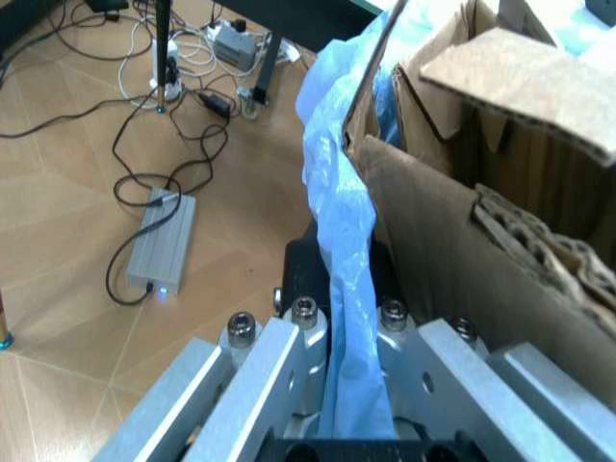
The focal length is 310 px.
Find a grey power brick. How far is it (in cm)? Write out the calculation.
Location: (234, 47)
Endpoints: (215, 37), (254, 56)
Size in the image = √((254 - 215)² + (56 - 37)²) = 43 px
Real size ≈ 19.2 cm
Depth = focal length × real size / size in the image = 310 × 19.2 / 43 = 138.4 cm
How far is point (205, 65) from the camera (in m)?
1.409
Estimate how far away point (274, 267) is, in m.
1.021
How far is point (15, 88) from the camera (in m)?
1.011
